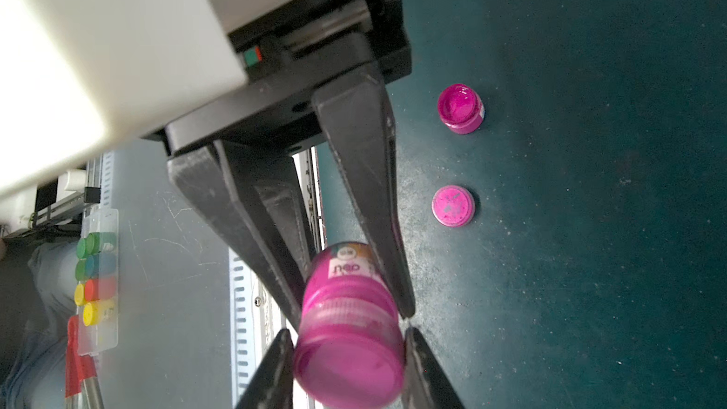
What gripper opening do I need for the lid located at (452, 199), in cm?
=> Around 3.3 cm across.
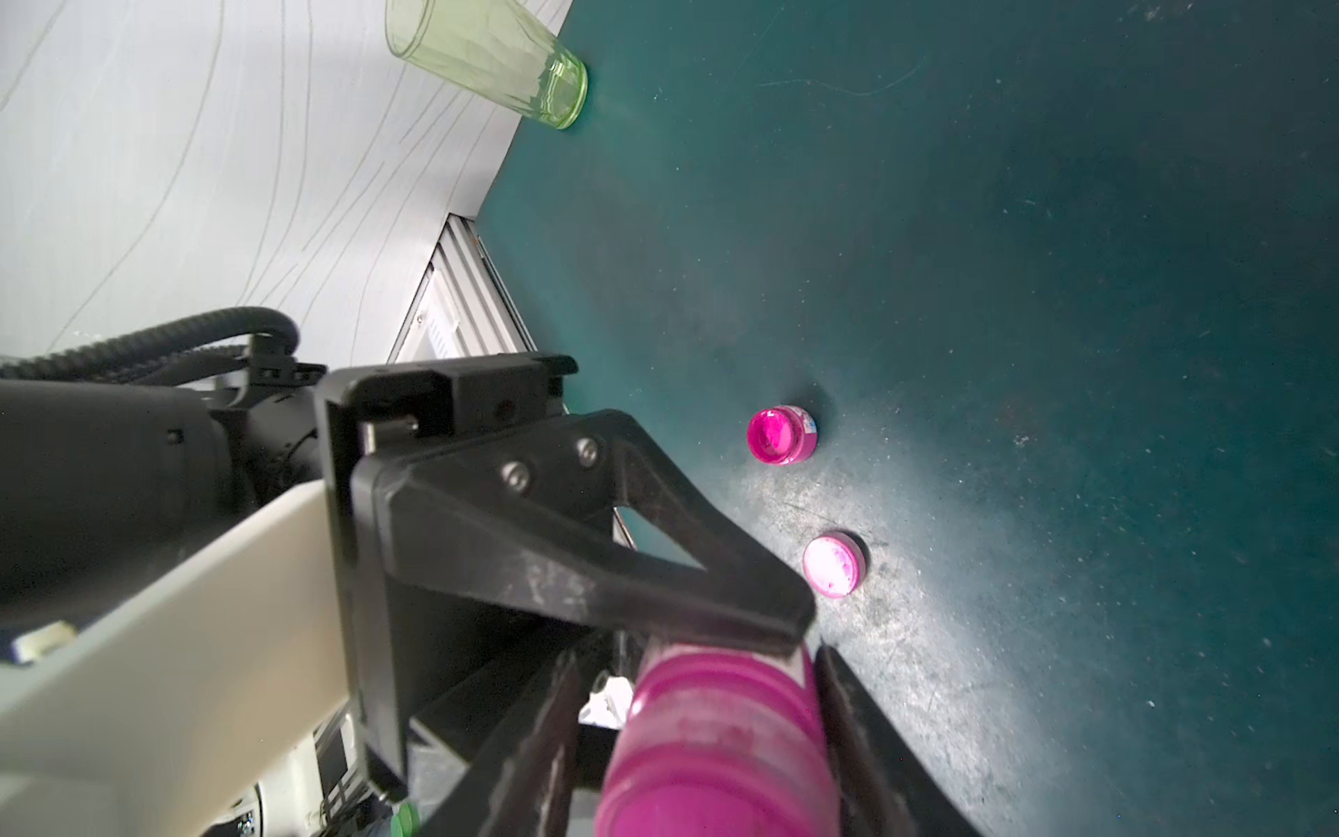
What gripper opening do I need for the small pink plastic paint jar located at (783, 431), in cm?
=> Around 4.0 cm across.
